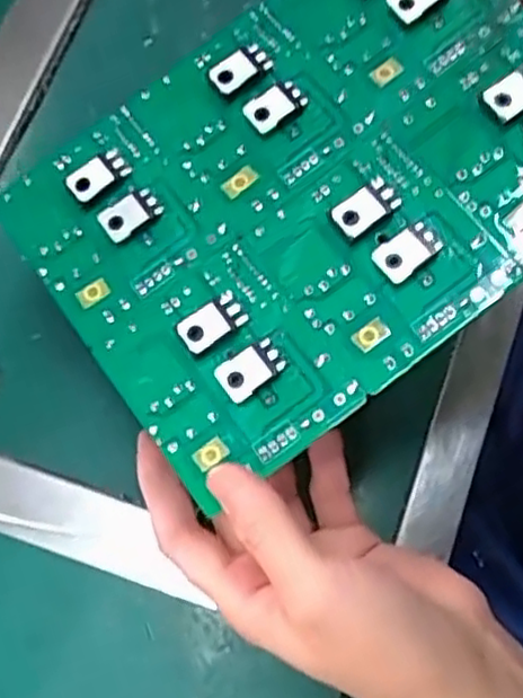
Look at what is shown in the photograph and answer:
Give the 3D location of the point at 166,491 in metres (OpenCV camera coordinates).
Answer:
(-0.036, 0.053, 0.285)

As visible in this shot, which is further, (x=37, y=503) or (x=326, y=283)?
(x=37, y=503)

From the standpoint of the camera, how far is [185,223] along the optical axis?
0.31 meters

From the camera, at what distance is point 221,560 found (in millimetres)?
274

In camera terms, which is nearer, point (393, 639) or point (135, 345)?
point (393, 639)

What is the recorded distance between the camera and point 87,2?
0.44m

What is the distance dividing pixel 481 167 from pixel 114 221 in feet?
0.47

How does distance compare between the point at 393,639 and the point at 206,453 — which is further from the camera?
the point at 206,453

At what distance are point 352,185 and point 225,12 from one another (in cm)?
19.8

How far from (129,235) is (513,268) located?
5.85 inches

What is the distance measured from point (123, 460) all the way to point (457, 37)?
223 millimetres

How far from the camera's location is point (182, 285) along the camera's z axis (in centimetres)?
30.3

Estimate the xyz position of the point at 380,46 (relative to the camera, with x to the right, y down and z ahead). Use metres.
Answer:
(0.049, -0.122, 0.325)

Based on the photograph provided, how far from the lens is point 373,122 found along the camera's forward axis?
31.1 centimetres

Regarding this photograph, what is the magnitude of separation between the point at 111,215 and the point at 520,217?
15.8 cm

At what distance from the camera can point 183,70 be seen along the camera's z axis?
338 mm

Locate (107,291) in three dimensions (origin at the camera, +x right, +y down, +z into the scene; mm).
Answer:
(-60, -22, 307)

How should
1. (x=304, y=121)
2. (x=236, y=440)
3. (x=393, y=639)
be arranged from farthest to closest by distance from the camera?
(x=304, y=121) → (x=236, y=440) → (x=393, y=639)

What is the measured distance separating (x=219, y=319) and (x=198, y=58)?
12.1 centimetres

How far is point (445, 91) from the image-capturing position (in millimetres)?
309

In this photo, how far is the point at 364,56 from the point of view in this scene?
32.4 centimetres

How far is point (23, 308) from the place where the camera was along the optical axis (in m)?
0.38

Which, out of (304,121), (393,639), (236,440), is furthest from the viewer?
(304,121)
